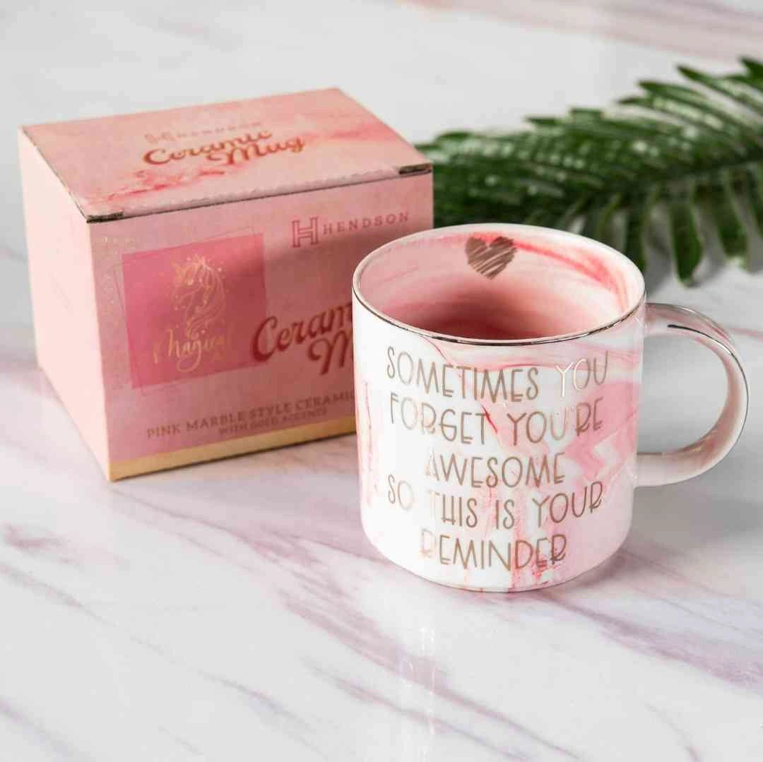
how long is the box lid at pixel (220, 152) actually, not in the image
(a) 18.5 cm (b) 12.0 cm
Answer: b
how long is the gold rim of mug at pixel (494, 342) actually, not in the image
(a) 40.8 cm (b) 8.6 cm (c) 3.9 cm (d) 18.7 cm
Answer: b
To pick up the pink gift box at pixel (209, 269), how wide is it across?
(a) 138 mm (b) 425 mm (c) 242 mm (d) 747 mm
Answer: a
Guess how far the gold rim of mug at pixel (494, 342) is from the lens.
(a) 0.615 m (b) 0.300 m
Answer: a
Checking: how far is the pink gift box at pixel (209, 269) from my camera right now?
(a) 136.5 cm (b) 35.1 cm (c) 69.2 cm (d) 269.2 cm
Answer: c
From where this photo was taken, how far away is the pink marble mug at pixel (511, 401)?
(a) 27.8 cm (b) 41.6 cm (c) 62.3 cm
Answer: c
